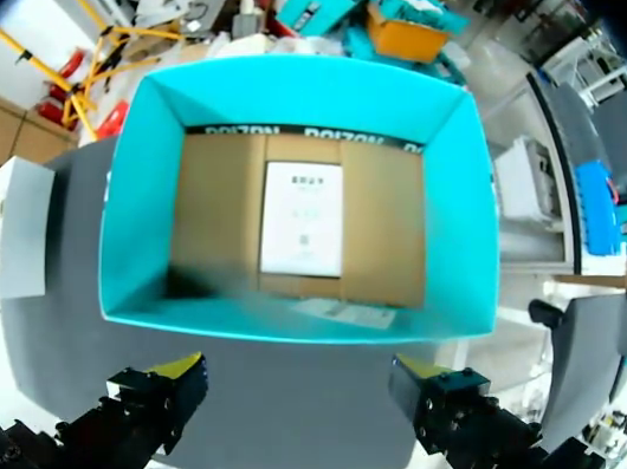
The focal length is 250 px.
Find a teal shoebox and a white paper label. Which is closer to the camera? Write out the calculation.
Teal shoebox: at (135, 204), depth ≈ 24.0 cm
White paper label: at (302, 216), depth ≈ 34.8 cm
Depths: 24.0 < 34.8
Answer: teal shoebox
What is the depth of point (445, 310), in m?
0.289
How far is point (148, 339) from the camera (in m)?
0.348
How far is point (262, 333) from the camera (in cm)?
19.6
